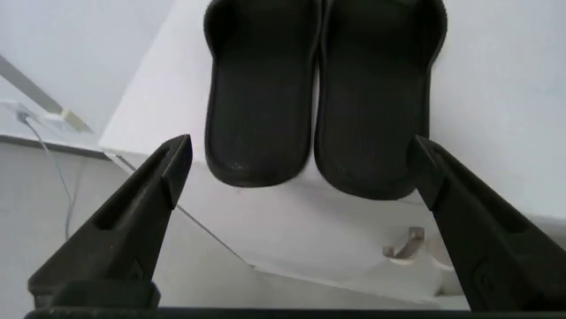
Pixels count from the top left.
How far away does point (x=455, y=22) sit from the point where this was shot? 27.7 cm.
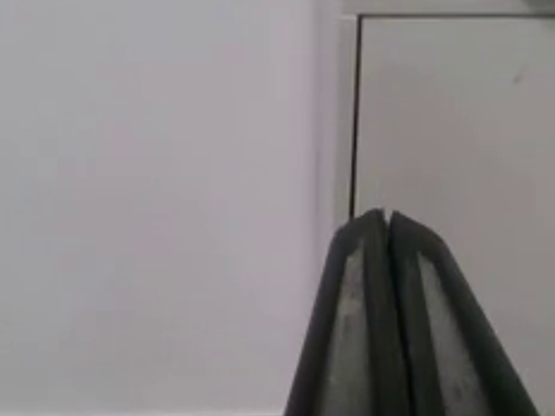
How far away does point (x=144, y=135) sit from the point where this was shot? 65.8 cm.
